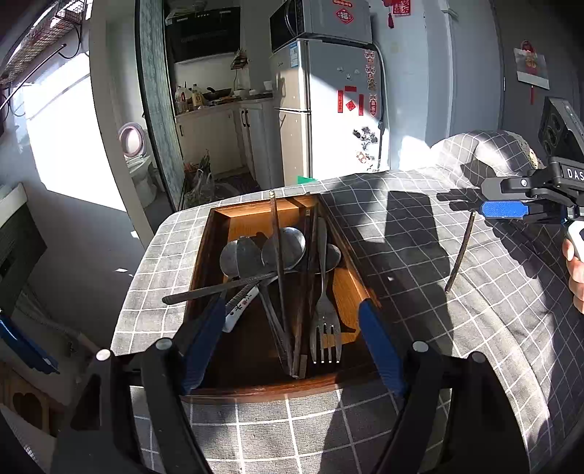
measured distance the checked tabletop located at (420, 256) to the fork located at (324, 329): 17.0 centimeters
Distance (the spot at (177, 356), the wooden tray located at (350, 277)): 19.0 centimeters
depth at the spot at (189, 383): 6.3 centimeters
